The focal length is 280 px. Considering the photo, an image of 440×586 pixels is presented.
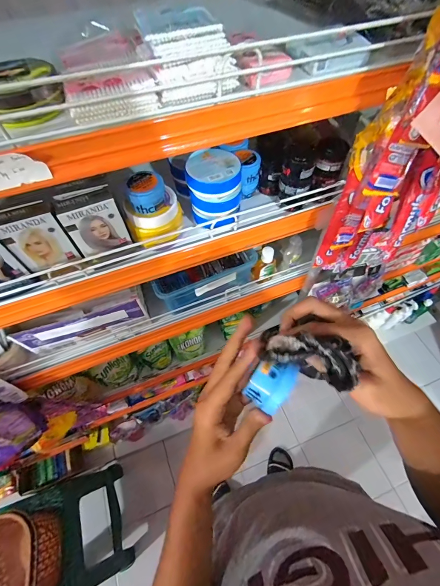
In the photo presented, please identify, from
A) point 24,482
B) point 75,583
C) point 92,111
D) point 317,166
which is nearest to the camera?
point 92,111

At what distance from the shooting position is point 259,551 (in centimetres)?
28.5

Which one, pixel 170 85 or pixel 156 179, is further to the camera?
pixel 156 179

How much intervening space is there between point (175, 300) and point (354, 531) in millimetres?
408

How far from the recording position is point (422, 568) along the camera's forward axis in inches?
8.26

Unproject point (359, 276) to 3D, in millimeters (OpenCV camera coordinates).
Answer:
(323, -38, 645)

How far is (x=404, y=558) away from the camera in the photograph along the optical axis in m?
0.22

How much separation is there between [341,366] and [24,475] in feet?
4.59

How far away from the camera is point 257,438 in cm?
133.2

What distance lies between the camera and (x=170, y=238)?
1.424 ft

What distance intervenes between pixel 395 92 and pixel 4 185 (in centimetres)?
42.8

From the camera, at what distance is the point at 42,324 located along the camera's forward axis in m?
0.50

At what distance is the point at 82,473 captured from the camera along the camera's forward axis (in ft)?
3.75

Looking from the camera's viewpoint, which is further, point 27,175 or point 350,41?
point 350,41

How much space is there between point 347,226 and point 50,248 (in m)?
0.42

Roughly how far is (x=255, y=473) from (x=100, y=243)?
131.8 centimetres

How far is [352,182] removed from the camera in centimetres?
40.3

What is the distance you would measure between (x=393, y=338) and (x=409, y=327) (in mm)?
105

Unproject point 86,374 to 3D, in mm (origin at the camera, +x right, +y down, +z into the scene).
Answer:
(-363, 222, 759)

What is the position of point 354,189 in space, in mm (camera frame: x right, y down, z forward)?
(194, -150, 404)

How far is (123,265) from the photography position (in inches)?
17.14

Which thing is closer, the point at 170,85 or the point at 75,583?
the point at 170,85

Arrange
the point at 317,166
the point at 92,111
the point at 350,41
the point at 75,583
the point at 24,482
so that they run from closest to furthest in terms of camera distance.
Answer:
1. the point at 92,111
2. the point at 350,41
3. the point at 317,166
4. the point at 75,583
5. the point at 24,482
